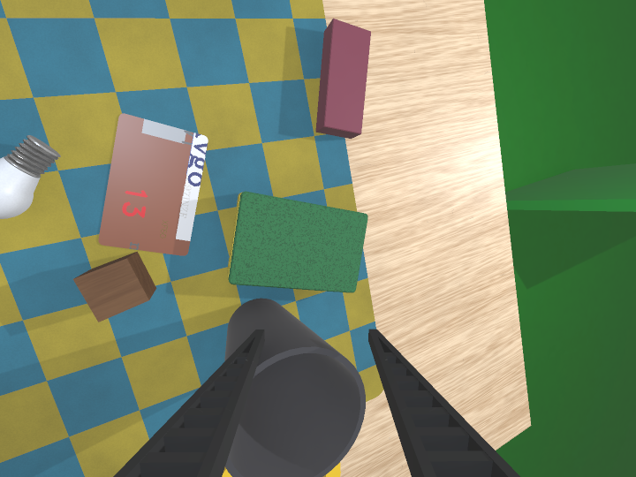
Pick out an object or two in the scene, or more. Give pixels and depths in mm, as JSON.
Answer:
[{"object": "bulb", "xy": [23, 175], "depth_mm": 160}, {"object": "block", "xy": [116, 286], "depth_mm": 174}, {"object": "sponge", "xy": [295, 245], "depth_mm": 214}, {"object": "cup", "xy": [292, 398], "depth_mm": 188}, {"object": "card", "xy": [152, 186], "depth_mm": 199}]

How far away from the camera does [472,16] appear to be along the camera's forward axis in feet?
0.915

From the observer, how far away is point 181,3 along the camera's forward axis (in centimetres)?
19.5

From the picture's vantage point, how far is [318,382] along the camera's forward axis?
18.4 centimetres

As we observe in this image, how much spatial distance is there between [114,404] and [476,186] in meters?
0.360

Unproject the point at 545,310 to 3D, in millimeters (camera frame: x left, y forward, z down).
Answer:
(-1325, 1728, 419)

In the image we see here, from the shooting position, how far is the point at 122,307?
0.176 meters

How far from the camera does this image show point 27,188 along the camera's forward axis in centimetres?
16.3

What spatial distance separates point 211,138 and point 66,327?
0.156m

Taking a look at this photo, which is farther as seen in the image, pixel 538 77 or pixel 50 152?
pixel 538 77

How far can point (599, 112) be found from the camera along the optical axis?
1.710 metres

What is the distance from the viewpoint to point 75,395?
19.7 cm

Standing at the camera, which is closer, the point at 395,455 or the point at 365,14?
the point at 365,14

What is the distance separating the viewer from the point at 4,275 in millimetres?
178

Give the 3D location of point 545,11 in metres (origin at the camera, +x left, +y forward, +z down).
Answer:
(-1.135, 1.481, -1.135)

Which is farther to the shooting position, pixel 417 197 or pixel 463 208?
pixel 463 208

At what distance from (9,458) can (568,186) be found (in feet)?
5.701

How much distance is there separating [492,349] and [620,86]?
2363 millimetres
